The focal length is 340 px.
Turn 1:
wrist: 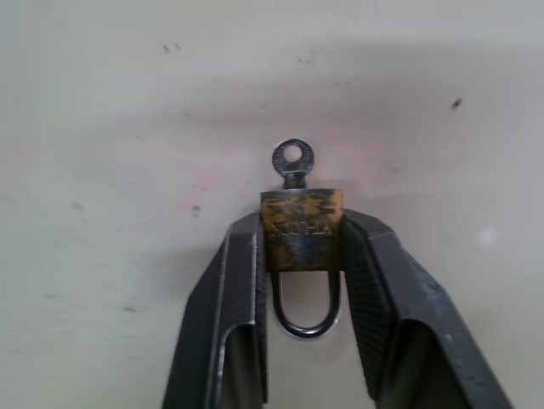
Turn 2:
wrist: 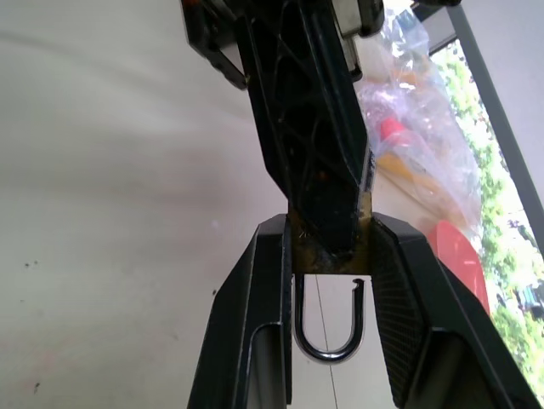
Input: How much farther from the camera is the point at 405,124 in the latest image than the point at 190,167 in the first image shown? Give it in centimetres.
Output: 36.6 cm
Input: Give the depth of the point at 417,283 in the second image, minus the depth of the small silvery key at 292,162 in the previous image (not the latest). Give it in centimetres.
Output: -3.9 cm
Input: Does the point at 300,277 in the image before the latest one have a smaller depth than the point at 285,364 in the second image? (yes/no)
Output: no
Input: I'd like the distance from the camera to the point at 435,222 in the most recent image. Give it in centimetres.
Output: 49.7 cm
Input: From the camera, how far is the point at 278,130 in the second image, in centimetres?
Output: 8.9 cm
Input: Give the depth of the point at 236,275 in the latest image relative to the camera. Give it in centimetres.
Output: 7.0 cm
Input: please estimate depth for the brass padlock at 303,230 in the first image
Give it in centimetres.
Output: 9.0 cm
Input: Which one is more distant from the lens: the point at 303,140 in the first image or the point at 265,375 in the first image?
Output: the point at 303,140 in the first image
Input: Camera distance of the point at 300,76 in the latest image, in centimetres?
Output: 8.9 cm
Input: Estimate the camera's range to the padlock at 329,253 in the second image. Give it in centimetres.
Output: 8.9 cm
